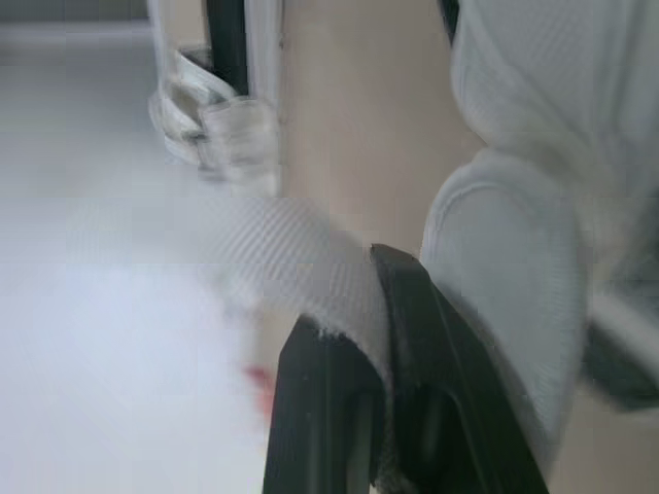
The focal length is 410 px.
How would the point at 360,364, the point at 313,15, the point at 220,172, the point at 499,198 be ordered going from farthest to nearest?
the point at 220,172, the point at 313,15, the point at 499,198, the point at 360,364

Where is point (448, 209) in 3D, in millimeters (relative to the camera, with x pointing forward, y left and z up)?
(97, -28, 8)

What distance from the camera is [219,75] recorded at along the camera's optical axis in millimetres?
297

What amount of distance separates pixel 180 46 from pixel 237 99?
79mm

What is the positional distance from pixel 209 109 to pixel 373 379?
25.8cm

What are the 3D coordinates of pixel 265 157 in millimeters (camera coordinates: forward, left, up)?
(305, 50, 64)

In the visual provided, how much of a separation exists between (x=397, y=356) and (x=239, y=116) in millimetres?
255

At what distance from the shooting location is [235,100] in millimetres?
274

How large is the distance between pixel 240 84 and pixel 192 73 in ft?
0.130

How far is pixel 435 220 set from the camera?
0.327ft

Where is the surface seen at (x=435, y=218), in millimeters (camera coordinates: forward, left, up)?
(100, -25, 6)

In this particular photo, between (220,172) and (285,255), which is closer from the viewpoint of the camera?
(285,255)

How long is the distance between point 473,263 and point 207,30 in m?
0.303

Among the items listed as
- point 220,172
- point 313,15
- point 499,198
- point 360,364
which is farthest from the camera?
point 220,172

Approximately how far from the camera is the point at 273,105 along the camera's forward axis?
285 millimetres

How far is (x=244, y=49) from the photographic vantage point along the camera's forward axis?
26.0 cm

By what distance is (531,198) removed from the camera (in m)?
0.077

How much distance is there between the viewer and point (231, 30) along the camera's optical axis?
10.39 inches

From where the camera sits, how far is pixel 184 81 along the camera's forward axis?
0.288 meters

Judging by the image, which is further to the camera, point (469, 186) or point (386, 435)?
point (469, 186)

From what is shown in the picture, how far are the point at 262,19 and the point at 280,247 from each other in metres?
0.230

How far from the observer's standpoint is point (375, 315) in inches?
2.45
